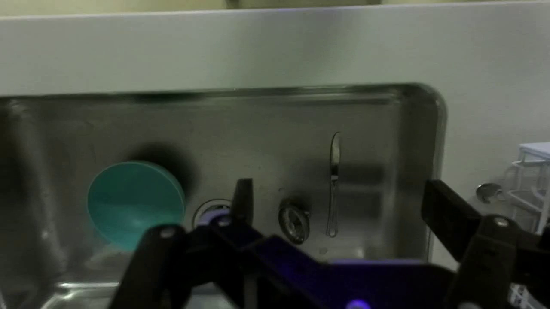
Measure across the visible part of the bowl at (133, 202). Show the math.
Real span ~ 18.2 cm
Opposite edges: (93, 224), (174, 177)
Apparent span = sqrt((174 - 93)**2 + (224 - 177)**2) = 94 px
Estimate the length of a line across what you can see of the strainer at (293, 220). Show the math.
Real span ~ 6.1 cm
Opposite edges: (278, 220), (309, 220)
Apparent span = 309 - 278 = 31 px
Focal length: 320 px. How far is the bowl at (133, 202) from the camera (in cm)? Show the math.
Distance = focal length * real span / apparent span = 320 * 18.2 / 94 = 62.0 cm
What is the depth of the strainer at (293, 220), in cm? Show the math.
Distance = focal length * real span / apparent span = 320 * 6.1 / 31 = 63.0 cm
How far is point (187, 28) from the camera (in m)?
0.40
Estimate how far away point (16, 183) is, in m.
0.59
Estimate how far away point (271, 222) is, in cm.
64.3
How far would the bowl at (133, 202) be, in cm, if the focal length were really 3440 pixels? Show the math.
Distance = focal length * real span / apparent span = 3440 * 18.2 / 94 = 666.0 cm
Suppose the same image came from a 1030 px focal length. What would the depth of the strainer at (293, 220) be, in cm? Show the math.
Distance = focal length * real span / apparent span = 1030 * 6.1 / 31 = 202.7 cm
